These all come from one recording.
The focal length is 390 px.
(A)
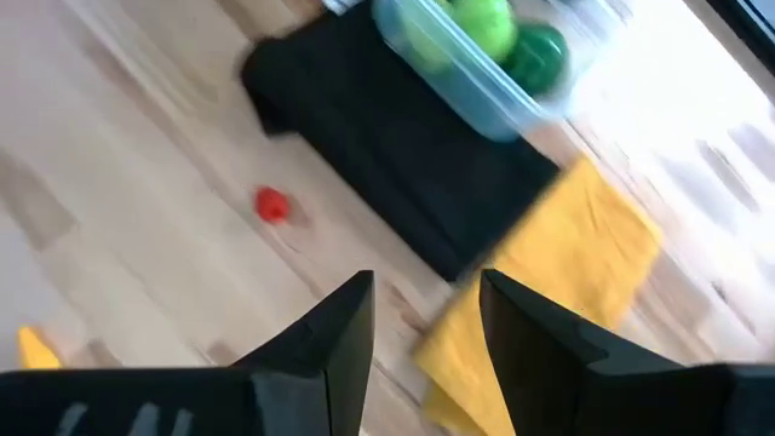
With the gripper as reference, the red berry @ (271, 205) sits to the left.
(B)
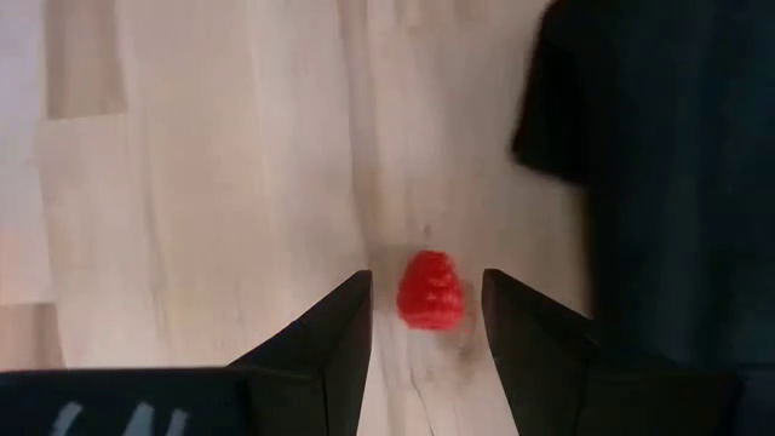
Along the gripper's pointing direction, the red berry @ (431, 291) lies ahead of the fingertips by 20 mm.
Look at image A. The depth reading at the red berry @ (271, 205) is 285 mm.
